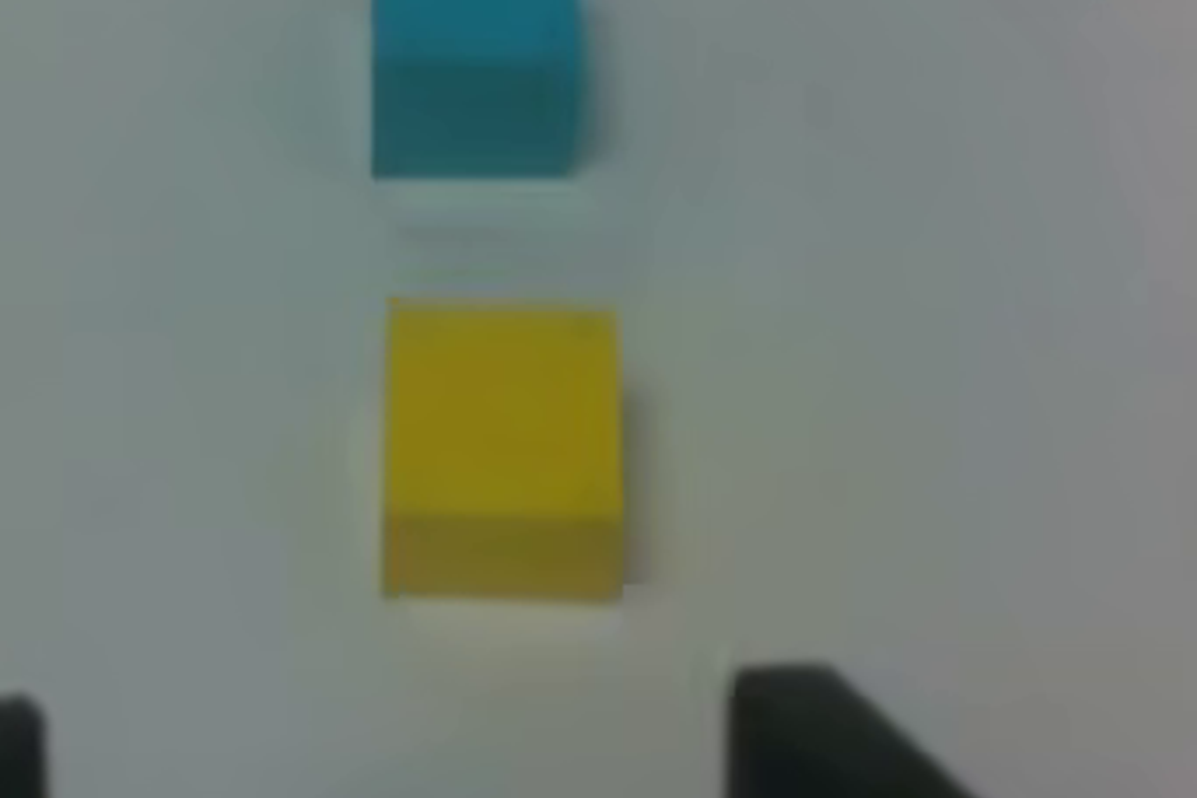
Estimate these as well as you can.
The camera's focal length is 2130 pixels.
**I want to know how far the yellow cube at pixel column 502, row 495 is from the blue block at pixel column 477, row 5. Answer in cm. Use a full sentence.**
The distance from the yellow cube at pixel column 502, row 495 to the blue block at pixel column 477, row 5 is 10.1 centimeters.

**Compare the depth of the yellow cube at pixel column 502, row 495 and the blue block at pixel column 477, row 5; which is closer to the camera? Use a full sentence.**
Out of the yellow cube at pixel column 502, row 495 and the blue block at pixel column 477, row 5, closest to the camera is the yellow cube.

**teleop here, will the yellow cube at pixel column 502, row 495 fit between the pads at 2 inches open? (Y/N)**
Y

